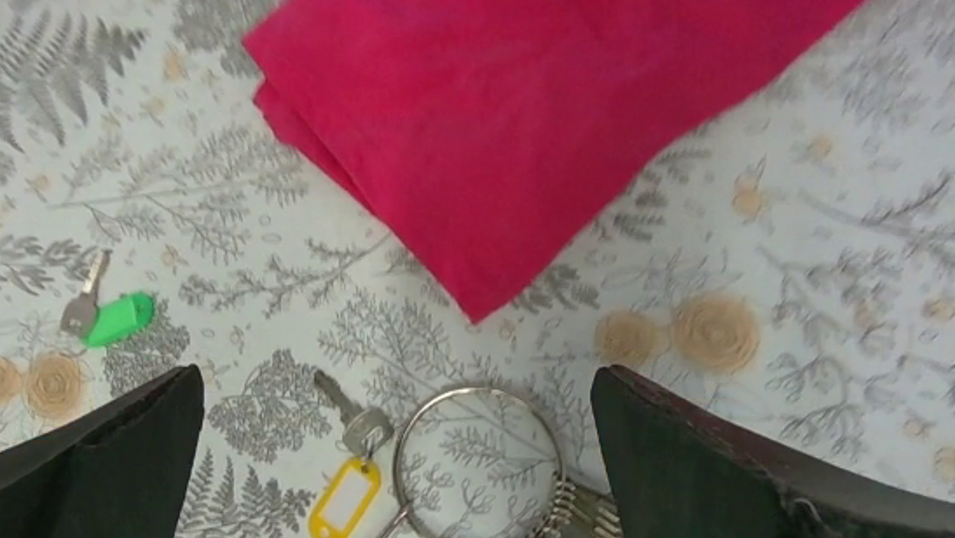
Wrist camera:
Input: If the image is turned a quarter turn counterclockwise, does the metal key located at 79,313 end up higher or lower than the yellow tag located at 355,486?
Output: lower
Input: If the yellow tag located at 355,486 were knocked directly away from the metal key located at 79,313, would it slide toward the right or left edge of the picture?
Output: right
